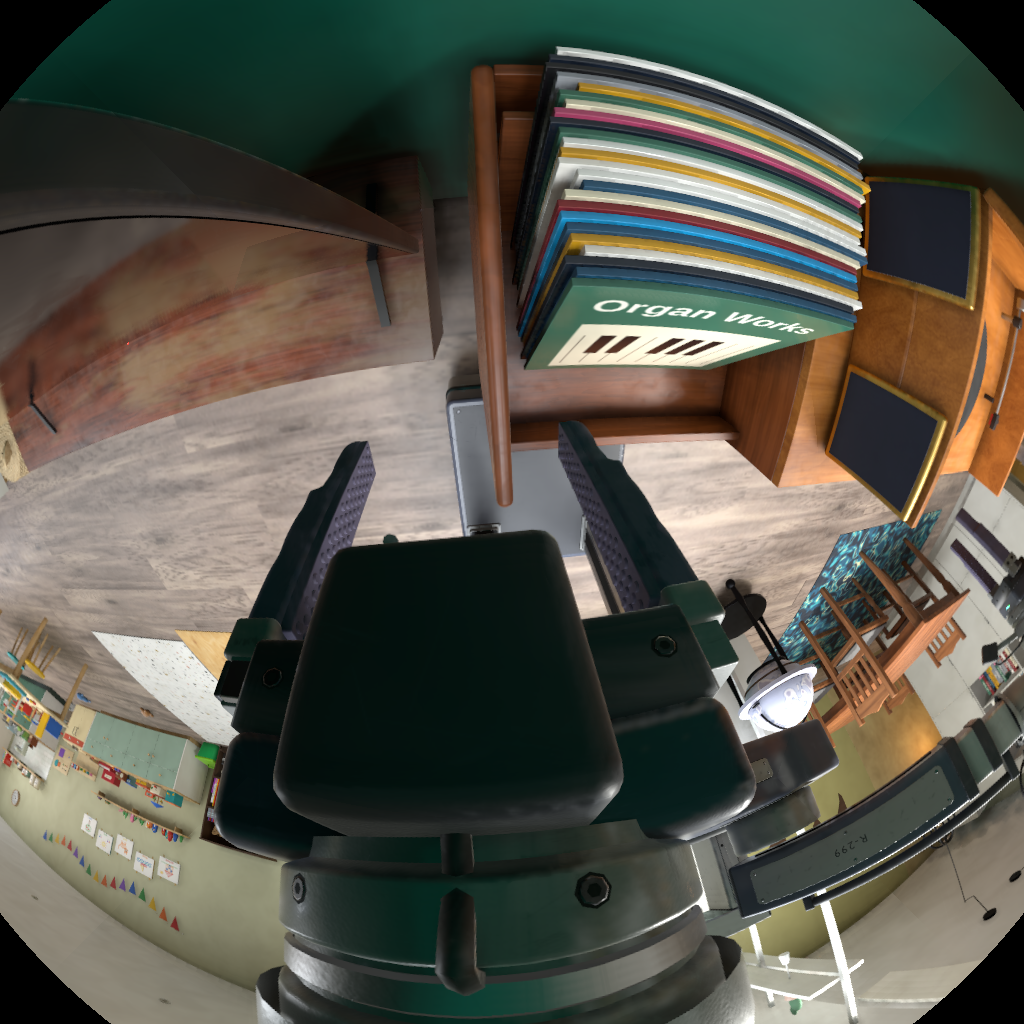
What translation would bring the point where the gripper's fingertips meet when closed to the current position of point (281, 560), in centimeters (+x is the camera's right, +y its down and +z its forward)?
(-4.4, 4.1, -7.0)

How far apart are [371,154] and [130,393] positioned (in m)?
0.71

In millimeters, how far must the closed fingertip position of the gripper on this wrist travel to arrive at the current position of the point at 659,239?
222

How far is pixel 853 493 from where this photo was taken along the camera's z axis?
165.1 centimetres

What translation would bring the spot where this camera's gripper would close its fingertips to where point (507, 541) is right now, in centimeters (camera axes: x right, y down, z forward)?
(2.0, 3.2, -11.6)

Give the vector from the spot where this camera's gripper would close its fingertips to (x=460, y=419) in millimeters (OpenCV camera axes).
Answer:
(-109, -204, 795)

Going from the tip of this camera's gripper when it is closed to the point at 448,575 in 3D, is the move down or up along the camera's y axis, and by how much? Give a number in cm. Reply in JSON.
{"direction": "down", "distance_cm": 3.5}

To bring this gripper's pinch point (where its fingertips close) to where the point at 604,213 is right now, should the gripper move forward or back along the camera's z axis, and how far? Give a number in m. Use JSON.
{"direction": "forward", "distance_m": 0.047}

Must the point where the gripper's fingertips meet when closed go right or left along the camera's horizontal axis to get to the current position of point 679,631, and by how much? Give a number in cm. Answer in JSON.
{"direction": "right", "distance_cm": 4.9}

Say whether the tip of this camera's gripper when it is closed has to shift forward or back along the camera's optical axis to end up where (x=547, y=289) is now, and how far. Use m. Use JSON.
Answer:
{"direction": "forward", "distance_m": 0.155}

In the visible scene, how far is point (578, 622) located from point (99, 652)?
4.15 meters

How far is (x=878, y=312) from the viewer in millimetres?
294

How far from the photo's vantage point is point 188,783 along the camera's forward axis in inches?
93.94

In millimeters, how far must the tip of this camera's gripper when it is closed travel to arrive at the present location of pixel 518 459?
888

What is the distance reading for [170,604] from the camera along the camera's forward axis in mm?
1578

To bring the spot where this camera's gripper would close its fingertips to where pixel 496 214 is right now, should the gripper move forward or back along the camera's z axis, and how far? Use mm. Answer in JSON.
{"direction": "forward", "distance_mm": 108}

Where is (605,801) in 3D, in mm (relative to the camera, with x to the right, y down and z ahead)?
(8, 24, 26)

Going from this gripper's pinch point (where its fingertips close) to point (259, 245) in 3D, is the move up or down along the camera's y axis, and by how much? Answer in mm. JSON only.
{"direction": "up", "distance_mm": 104}

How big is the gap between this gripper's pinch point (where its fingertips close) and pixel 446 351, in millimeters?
1050

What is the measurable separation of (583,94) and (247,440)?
1.41 metres
